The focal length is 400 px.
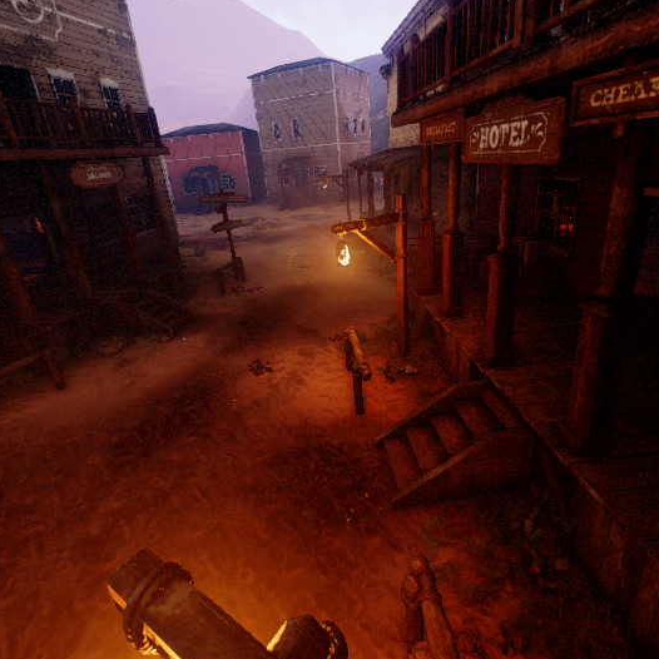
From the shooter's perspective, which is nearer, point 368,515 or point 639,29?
point 639,29

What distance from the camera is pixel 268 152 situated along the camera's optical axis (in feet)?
122

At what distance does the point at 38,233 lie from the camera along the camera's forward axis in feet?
48.2

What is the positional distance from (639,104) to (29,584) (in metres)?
7.18

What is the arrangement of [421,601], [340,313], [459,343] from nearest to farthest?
[421,601], [459,343], [340,313]

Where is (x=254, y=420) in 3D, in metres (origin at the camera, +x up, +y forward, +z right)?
(-1.58, 7.10, -1.30)

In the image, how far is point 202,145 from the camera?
1496 inches

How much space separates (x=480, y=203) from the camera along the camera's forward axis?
11926mm

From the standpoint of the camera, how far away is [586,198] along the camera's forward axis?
7.44m

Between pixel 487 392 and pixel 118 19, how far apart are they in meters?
18.4

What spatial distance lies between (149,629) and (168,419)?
22.4ft

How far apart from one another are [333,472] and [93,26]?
55.6ft

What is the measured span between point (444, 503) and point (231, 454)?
10.7 feet

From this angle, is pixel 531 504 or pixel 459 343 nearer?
pixel 531 504

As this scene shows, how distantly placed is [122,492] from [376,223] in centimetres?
580

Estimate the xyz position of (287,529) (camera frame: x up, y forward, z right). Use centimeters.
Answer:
(-243, 498, -51)

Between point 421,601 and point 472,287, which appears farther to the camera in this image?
point 472,287

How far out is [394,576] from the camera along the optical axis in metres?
4.30

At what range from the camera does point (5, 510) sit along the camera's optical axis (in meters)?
5.70

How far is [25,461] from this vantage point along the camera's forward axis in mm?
6668

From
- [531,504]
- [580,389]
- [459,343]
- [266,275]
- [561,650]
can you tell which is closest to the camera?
[561,650]

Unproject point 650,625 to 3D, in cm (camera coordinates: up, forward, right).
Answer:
(-246, 336, 267)

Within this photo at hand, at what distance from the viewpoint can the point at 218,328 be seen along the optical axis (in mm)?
11185
